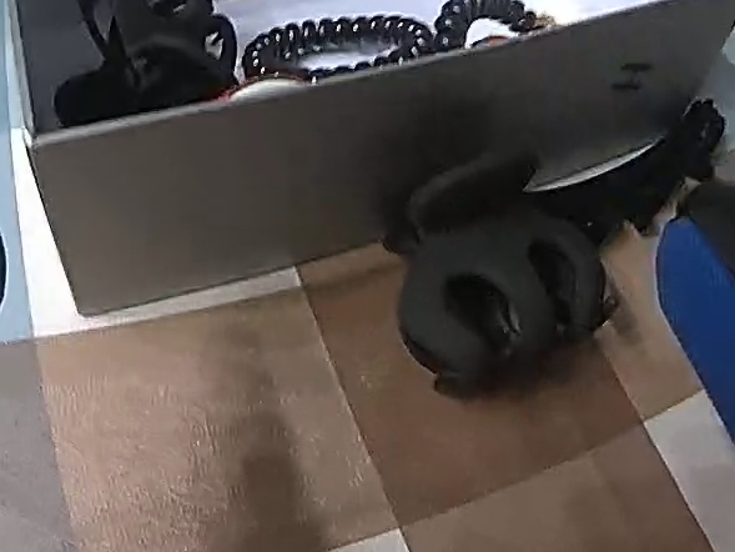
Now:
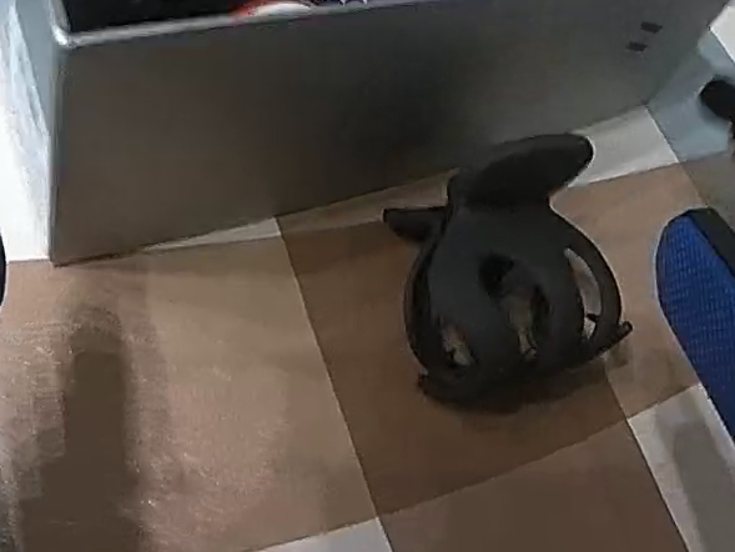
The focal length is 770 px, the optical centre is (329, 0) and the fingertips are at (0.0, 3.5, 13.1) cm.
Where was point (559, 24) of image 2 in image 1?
[547, 71]
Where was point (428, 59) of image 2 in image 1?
[418, 116]
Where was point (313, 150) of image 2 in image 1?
[320, 206]
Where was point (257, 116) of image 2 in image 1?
[255, 183]
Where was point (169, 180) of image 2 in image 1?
[182, 242]
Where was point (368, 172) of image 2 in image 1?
[379, 221]
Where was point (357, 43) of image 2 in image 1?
[341, 111]
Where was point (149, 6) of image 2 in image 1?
[146, 96]
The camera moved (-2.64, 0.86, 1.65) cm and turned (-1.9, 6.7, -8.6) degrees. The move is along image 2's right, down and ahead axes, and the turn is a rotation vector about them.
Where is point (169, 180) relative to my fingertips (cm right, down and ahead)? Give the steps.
Same point in image 1: (182, 242)
Lens distortion: small
Without the rotation = (182, 242) rotated by (1.9, -6.7, 8.6) degrees = (54, 190)
Disparity in x = 54 − 169 = -115 px
Pixels from centre = 54 − 329 = -275 px
Depth = (focal length × move right − pixels from centre × move ahead) / disparity = (770 × (-2.64) − (-275) × 1.65) / (-115) = (-2032.8 − (-453.75)) / (-115) = -1579.05 / (-115) = 13.7 cm
Right of the camera = (x − centre x) × depth / focal length = (169 − 329) × 13.7 / 770 = -2.8 cm
Down from the camera = (y − centre y) × depth / focal length = (180 − 0) × 13.7 / 770 = 3.2 cm
Offset = (right, down, depth) − fingertips = (-2.8, 3.2, 13.7) − (0.0, 3.5, 13.1) = (-2.8, -0.3, 0.6) cm
Would the fingertips close on that exact spot? maybe
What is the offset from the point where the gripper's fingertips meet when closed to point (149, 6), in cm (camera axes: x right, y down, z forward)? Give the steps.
Same point in image 1: (146, 96)
Lens distortion: small
Without the rotation = (146, 96) rotated by (1.9, -6.7, 8.6) degrees = (38, 37)
Disparity in x = 38 − 149 = -111 px
Pixels from centre = 38 − 329 = -291 px
Depth = (focal length × move right − pixels from centre × move ahead) / disparity = (770 × (-2.64) − (-291) × 1.65) / (-111) = (-2032.8 − (-480.15)) / (-111) = -1552.65 / (-111) = 14.0 cm
Right of the camera = (x − centre x) × depth / focal length = (149 − 329) × 14.0 / 770 = -3.3 cm
Down from the camera = (y − centre y) × depth / focal length = (6 − 0) × 14.0 / 770 = 0.1 cm
Offset = (right, down, depth) − fingertips = (-3.3, 0.1, 14.0) − (0.0, 3.5, 13.1) = (-3.3, -3.4, 0.9) cm
Would the fingertips close on that exact spot? no
